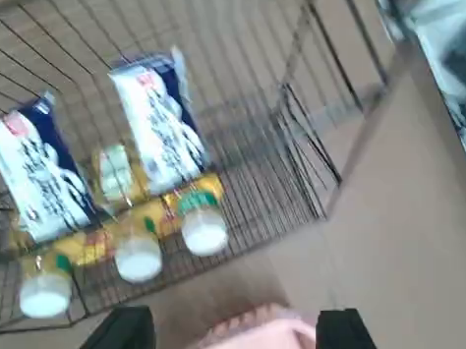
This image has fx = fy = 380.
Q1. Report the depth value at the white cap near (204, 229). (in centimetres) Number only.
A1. 34.5

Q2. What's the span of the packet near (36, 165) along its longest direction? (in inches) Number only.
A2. 3.2

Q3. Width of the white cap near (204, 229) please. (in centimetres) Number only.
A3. 4.0

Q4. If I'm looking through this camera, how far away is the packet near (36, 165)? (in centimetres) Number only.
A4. 23.5

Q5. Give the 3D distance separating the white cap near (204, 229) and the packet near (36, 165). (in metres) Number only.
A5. 0.149

